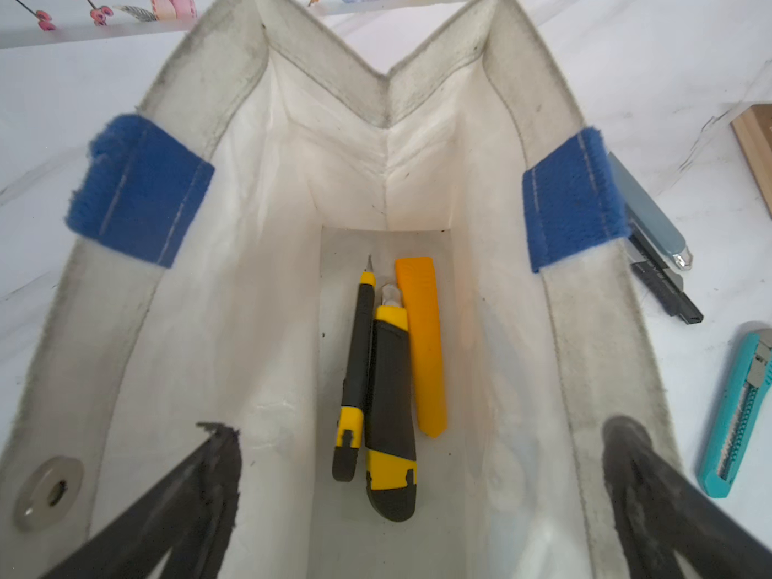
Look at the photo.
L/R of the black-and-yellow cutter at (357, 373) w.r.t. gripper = left
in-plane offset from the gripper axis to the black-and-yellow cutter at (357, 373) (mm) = 50 to the left, 123 down
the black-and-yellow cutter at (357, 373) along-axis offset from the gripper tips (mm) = 145
